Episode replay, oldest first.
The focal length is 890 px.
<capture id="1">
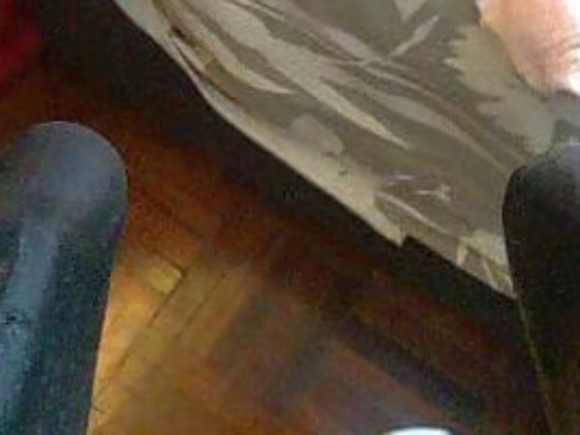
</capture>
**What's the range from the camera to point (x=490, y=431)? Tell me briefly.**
Judging by eye, point (x=490, y=431) is 67.1 centimeters from the camera.

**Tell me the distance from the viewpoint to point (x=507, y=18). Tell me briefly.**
The distance from the camera to point (x=507, y=18) is 30.4 centimeters.

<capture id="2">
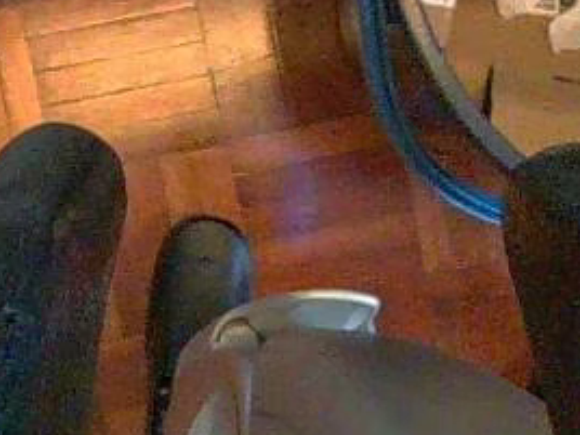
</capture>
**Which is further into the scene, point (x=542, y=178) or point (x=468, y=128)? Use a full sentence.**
Of point (x=542, y=178) and point (x=468, y=128), the one sitting further away is point (x=468, y=128).

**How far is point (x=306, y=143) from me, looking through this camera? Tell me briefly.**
In camera coordinates, point (x=306, y=143) has a depth of 62.1 centimeters.

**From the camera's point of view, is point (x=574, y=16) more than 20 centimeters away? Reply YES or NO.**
YES

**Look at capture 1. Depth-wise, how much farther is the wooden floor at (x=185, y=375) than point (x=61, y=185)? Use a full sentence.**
The difference in camera distance, the wooden floor at (x=185, y=375) minus point (x=61, y=185), is 58.9 centimeters.

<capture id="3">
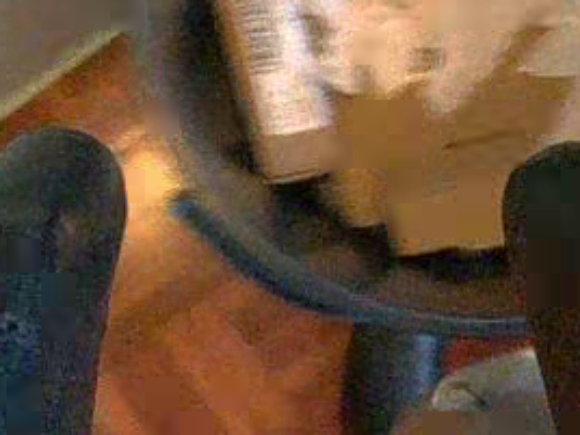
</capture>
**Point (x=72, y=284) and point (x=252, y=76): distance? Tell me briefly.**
Between point (x=72, y=284) and point (x=252, y=76), the distance is 38.5 centimeters.

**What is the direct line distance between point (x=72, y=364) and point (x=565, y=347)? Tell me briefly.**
The distance from point (x=72, y=364) to point (x=565, y=347) is 5.0 centimeters.

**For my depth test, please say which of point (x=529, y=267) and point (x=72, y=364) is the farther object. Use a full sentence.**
Given point (x=529, y=267) and point (x=72, y=364), the farther one from the lens is point (x=529, y=267).

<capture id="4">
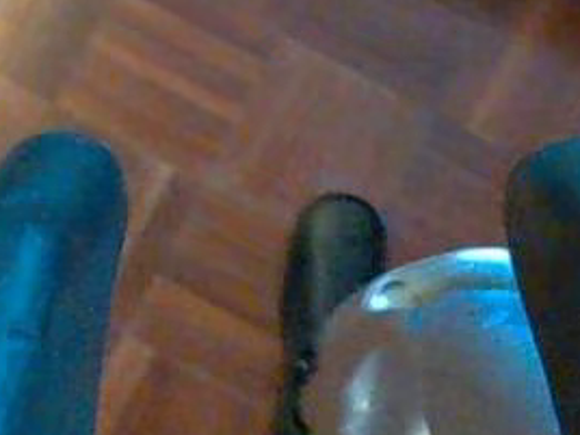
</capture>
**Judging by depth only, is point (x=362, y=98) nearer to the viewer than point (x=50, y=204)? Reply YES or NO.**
NO

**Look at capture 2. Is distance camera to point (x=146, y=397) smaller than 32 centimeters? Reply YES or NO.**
NO

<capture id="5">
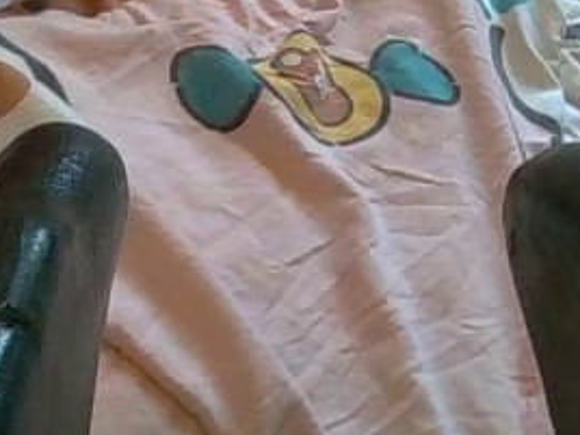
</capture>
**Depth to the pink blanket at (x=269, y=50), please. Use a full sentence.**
The estimated depth of the pink blanket at (x=269, y=50) from the camera is 42.7 centimeters.

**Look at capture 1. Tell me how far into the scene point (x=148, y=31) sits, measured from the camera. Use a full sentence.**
The estimated depth of point (x=148, y=31) from the camera is 48.9 centimeters.

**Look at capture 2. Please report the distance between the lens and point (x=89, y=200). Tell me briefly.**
Looking through the camera, point (x=89, y=200) is about 8.6 centimeters away.

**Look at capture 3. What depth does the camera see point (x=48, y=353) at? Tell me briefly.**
The photo places point (x=48, y=353) at a depth of 6.9 centimeters.

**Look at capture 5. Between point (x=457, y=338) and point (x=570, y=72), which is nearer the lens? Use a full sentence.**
Of point (x=570, y=72) and point (x=457, y=338), the lower depth value goes to point (x=457, y=338).

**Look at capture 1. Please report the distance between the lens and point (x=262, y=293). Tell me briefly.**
The camera's distance to point (x=262, y=293) comes out to 69.1 centimeters.

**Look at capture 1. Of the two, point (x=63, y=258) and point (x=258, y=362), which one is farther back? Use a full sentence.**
Of point (x=63, y=258) and point (x=258, y=362), the one farther from the camera is point (x=258, y=362).

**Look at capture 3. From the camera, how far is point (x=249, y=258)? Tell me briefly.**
The camera's distance to point (x=249, y=258) comes out to 35.7 centimeters.

